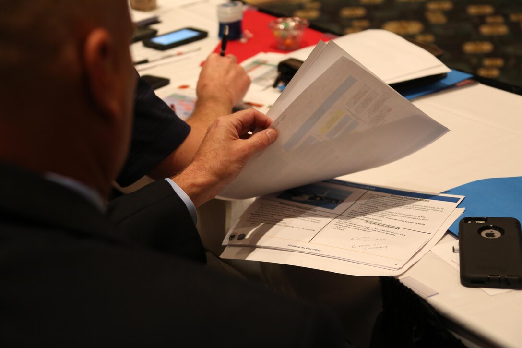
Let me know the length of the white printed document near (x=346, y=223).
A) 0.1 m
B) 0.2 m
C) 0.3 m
C
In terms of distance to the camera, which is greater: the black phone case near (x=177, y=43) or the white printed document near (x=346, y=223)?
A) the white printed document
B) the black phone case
B
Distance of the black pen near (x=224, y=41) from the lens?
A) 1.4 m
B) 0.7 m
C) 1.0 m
A
